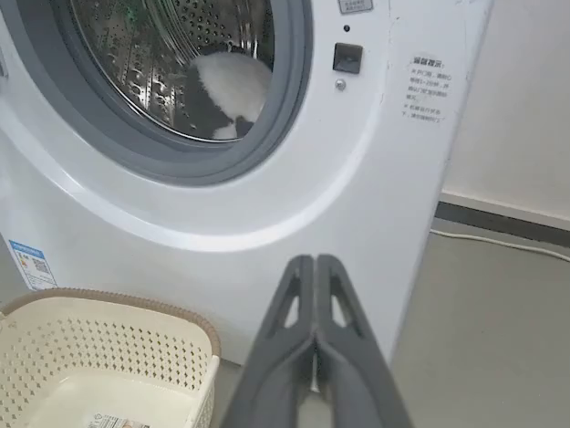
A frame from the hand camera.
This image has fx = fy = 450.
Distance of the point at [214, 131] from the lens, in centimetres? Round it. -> 68 centimetres
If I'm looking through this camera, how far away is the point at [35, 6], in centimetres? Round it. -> 49 centimetres
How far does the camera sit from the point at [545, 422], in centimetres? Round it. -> 60 centimetres
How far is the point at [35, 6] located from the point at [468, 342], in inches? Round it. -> 30 inches
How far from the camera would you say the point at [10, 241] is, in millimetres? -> 698 millimetres
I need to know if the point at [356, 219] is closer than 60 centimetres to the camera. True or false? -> true
